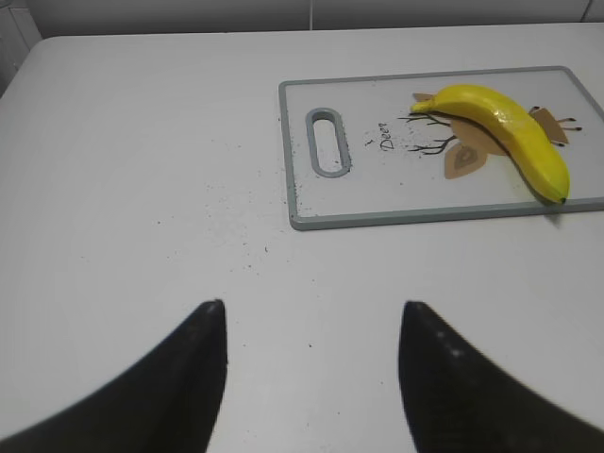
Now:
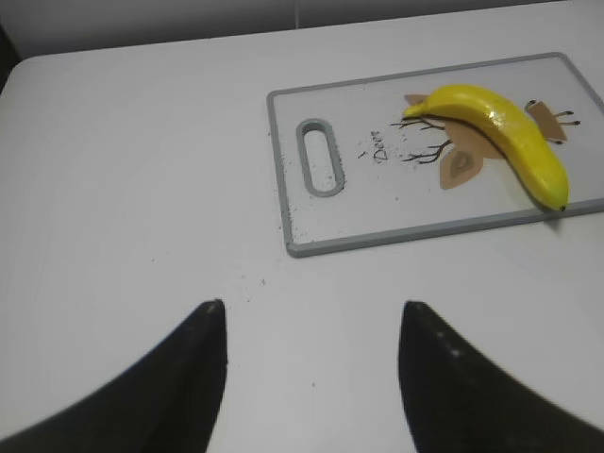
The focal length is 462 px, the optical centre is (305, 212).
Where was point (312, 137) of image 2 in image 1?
[321, 125]
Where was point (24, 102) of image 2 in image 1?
[41, 74]
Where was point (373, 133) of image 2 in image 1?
[380, 124]
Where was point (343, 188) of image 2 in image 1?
[348, 171]
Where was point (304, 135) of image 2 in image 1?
[313, 122]
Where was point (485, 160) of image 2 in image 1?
[489, 156]
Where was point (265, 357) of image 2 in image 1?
[263, 320]
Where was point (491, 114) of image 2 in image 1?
[496, 112]
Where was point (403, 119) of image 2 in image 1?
[410, 114]
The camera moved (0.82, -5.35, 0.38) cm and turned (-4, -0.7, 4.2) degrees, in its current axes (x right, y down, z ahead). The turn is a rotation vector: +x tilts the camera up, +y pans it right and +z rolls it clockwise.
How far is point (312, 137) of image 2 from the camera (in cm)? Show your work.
In image 1: (321, 125)
Lens distortion: small
Without the rotation = (321, 125) rotated by (4, 0.7, -4.2) degrees = (319, 90)
Parallax in y = 90 - 137 = -47 px
Pixels from centre = 90 - 212 = -122 px
Depth = (focal length * move down - pixels from centre * move ahead) / parallax = (462 * (-5.35) - (-122) * 0.38) / (-47) = (-2471.7 - (-46.36)) / (-47) = -2425.34 / (-47) = 51.6 cm
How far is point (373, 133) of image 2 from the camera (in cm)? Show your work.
In image 1: (380, 124)
Lens distortion: small
Without the rotation = (380, 124) rotated by (4, 0.7, -4.2) degrees = (379, 84)
Parallax in y = 84 - 133 = -49 px
Pixels from centre = 84 - 212 = -128 px
Depth = (focal length * move down - pixels from centre * move ahead) / parallax = (462 * (-5.35) - (-128) * 0.38) / (-49) = (-2471.7 - (-48.64)) / (-49) = -2423.06 / (-49) = 49.5 cm
